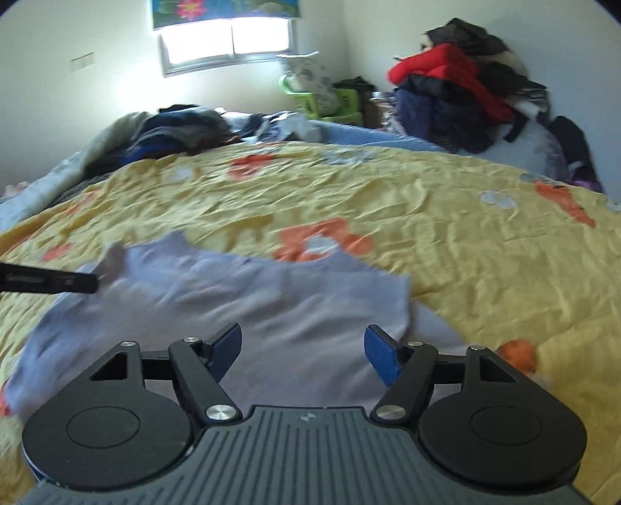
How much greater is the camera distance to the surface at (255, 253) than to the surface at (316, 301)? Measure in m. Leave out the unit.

0.062

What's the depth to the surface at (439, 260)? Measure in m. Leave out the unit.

0.250

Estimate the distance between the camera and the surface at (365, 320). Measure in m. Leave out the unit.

0.198

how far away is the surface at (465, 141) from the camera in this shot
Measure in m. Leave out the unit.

1.132

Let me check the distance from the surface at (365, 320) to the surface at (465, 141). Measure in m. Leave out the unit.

1.317

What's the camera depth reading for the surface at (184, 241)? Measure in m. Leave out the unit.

0.296

